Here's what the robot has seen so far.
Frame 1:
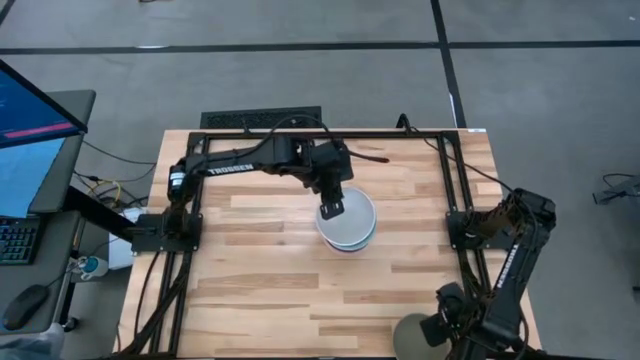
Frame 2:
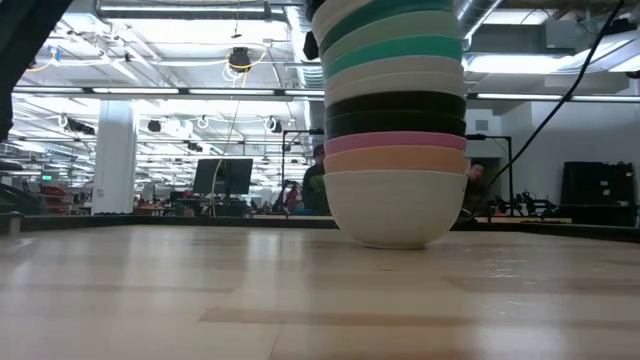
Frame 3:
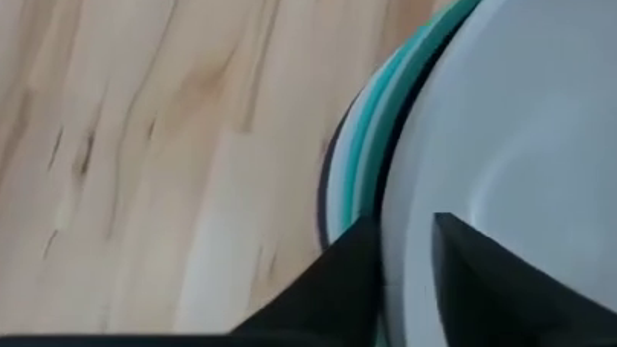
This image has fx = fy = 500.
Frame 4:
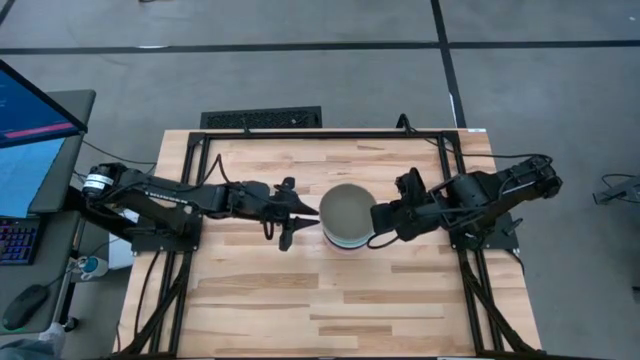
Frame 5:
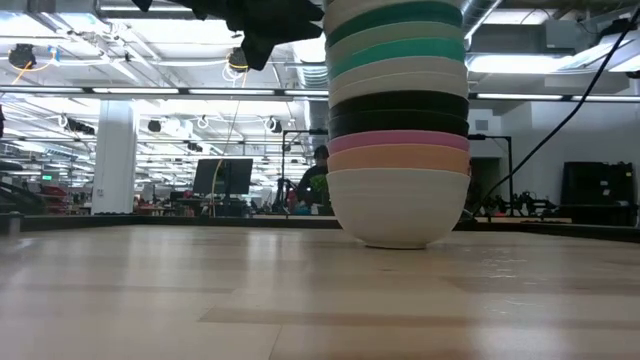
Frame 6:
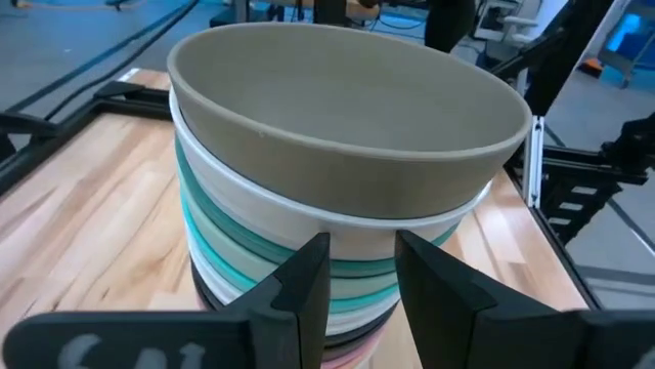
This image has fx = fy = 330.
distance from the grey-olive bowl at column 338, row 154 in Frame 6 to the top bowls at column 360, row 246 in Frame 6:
4 cm
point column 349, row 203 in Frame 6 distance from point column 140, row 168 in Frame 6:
46 cm
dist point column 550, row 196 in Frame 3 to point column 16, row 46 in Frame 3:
35 cm
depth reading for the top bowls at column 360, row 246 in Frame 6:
12 cm
